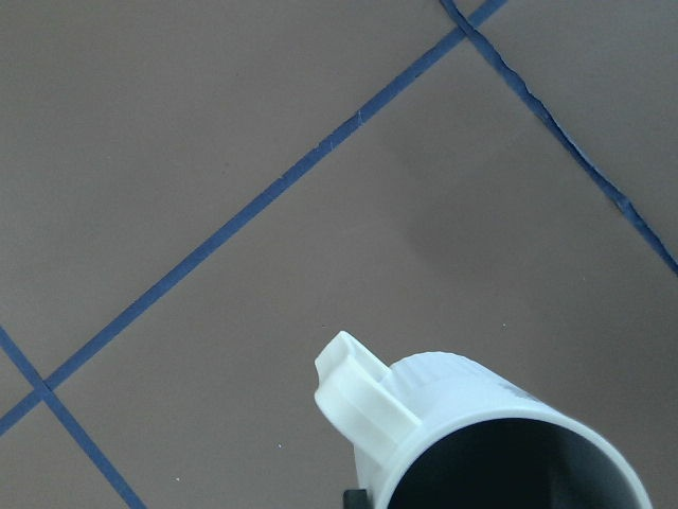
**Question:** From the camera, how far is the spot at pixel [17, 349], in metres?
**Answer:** The spot at pixel [17, 349] sits about 0.328 metres away.

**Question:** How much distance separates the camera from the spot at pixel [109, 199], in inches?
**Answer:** It's roughly 12.8 inches from the lens.

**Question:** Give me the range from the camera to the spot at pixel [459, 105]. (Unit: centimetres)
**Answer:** Depth: 31.4 centimetres.

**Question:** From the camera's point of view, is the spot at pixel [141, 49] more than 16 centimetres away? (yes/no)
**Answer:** yes

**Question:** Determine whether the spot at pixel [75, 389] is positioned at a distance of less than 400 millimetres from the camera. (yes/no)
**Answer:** yes

